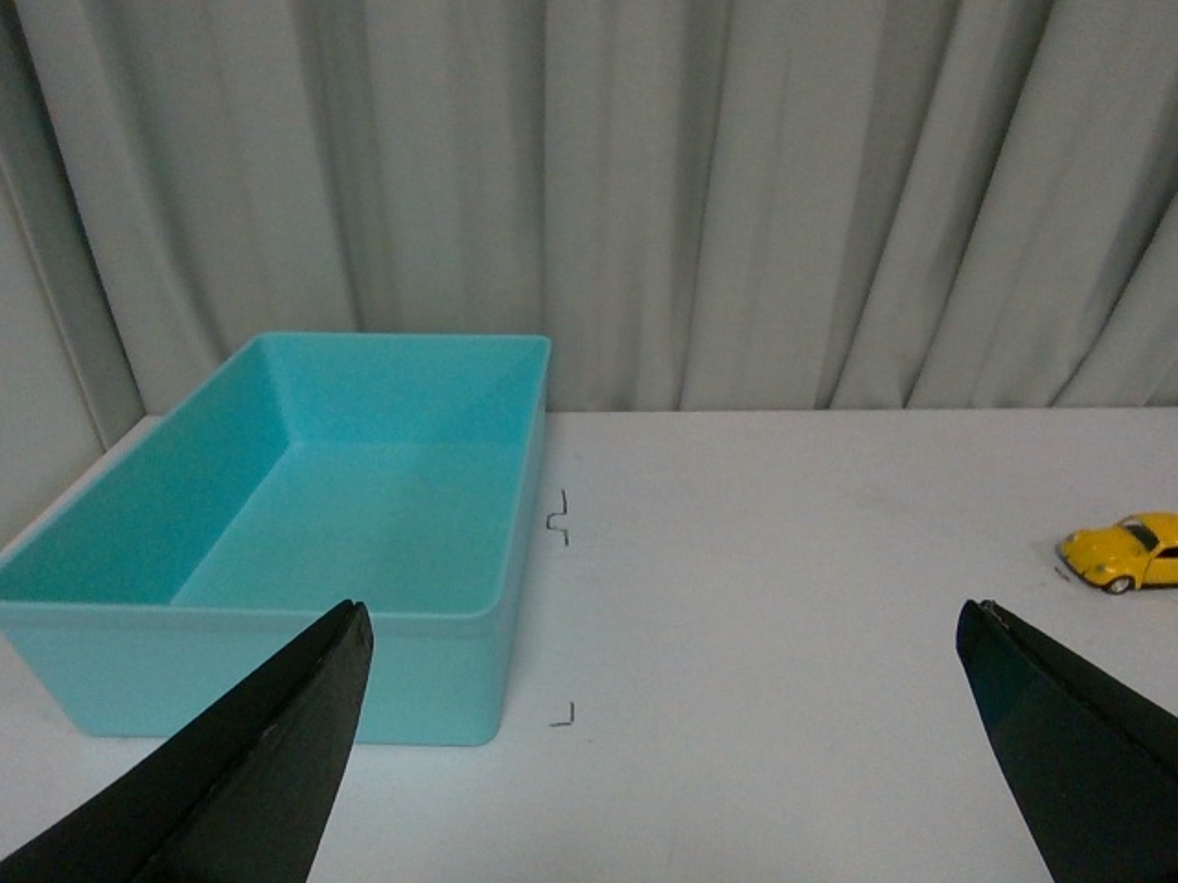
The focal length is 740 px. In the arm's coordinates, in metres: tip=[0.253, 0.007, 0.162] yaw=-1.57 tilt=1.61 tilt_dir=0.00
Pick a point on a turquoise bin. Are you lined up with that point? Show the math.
Turquoise bin: pixel (424, 525)
Going straight down, the gripper lands: below the image
Error right in the image ~ -0.119 m
Error up in the image ~ 0.366 m
Image right, in the arm's axes = (cos(yaw), sin(yaw)) = (cos(-1.57), sin(-1.57)) = (0.001, -1.000)
Image up, in the arm's axes = (-sin(yaw), cos(yaw)) = (1.000, 0.001)
Move = error right * image right + error up * image up = -0.119 * (0.001, -1.000) + 0.366 * (1.000, 0.001) = (0.366, 0.119) m
Goal = tip + move = (0.253, 0.007) + (0.366, 0.119) = (0.619, 0.126) m
Length of the move = sqrt(0.366**2 + 0.119**2) = 0.385 m
Lined up (within 0.02 m)? 0.385 >= 0.02, so no
